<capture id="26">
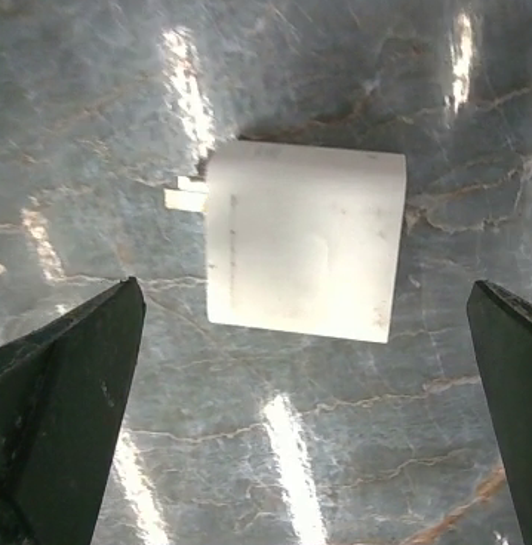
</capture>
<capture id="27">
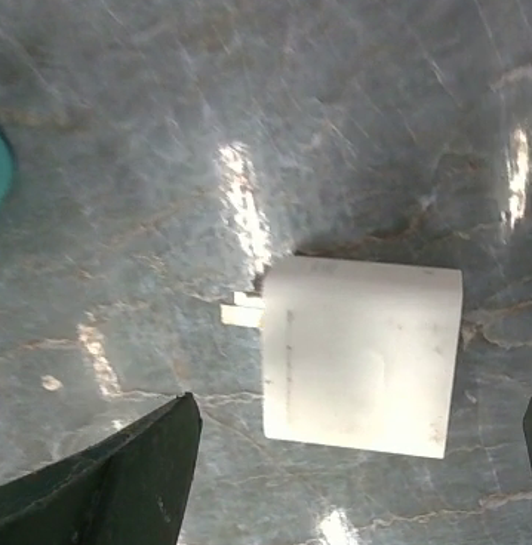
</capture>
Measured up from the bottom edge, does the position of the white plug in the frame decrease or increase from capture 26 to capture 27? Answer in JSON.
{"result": "decrease"}
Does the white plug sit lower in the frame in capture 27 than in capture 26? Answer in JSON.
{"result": "yes"}
